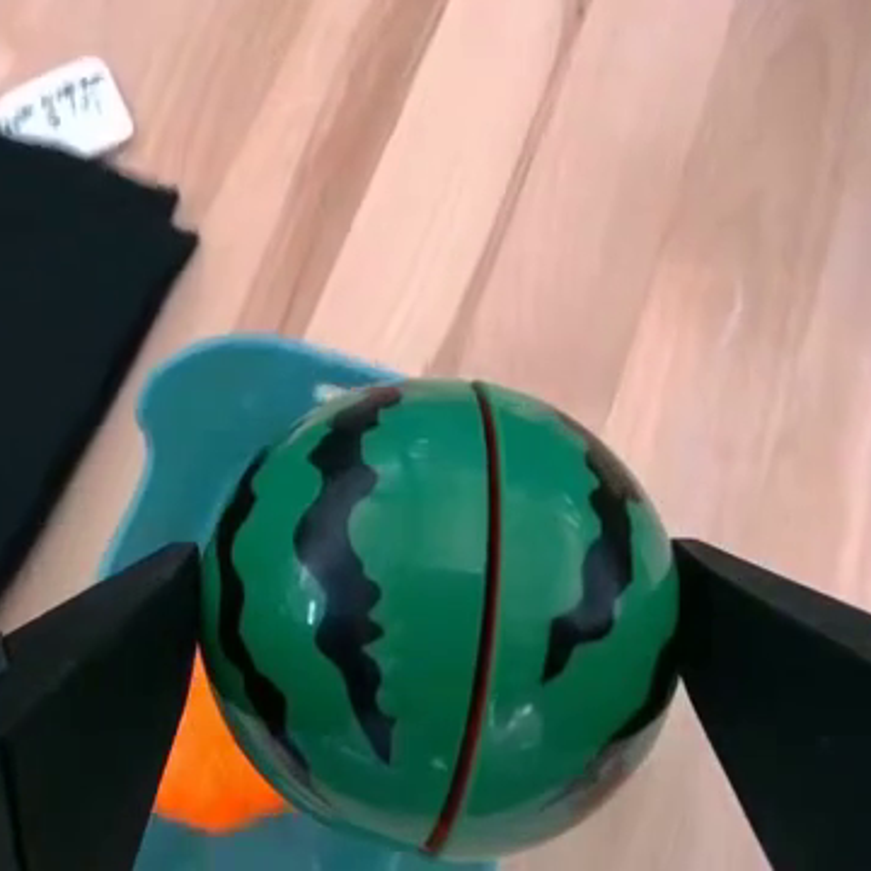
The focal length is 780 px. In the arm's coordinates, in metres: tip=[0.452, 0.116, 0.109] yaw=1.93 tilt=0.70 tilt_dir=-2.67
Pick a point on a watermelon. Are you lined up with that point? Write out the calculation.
Watermelon: pixel (439, 615)
Where the gripper would land, going straight down: (430, 570)
Gap right in the picture ≈ 0.001 m
Gap up in the picture ≈ -0.009 m
Picture right, in the arm's axes = (cos(yaw), sin(yaw)) = (cos(1.93), sin(1.93)) = (-0.352, 0.936)
Picture up, in the arm's axes = (-sin(yaw), cos(yaw)) = (-0.936, -0.352)
Move = gap right · picture right + gap up · picture up = 0.001 · (-0.352, 0.936) + (-0.009) · (-0.936, -0.352) = (0.008, 0.004) m
Target = tip + move = (0.452, 0.116) + (0.008, 0.004) = (0.460, 0.120) m
Length of the move = √(0.008² + 0.004²) = 0.009 m
Lined up (within 0.02 m)? 0.009 < 0.02, so yes
